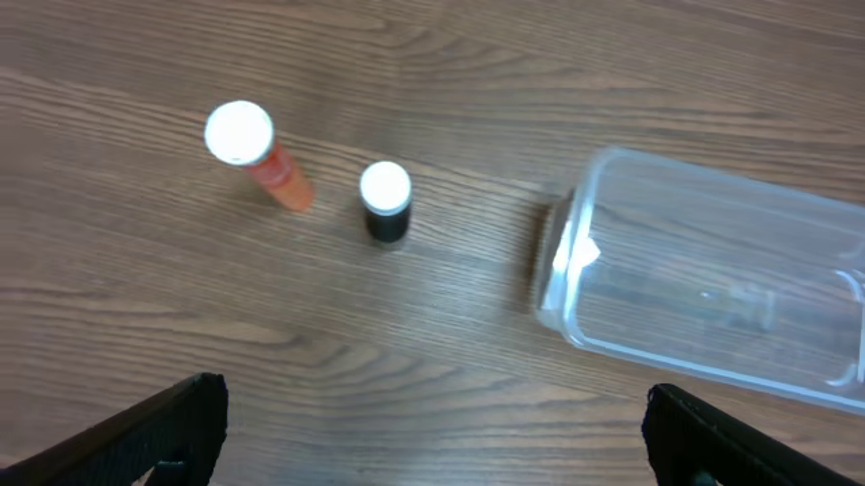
From the wrist camera view, is the dark white-capped bottle at (x=385, y=181) on the gripper's left side? -> yep
From the wrist camera view, is the white cap at (x=238, y=128) on the gripper's left side? -> yep
How far in the gripper's pointing direction does the dark white-capped bottle at (x=385, y=181) lie beyond the fingertips? [mm] Leave out the unit. -> 176
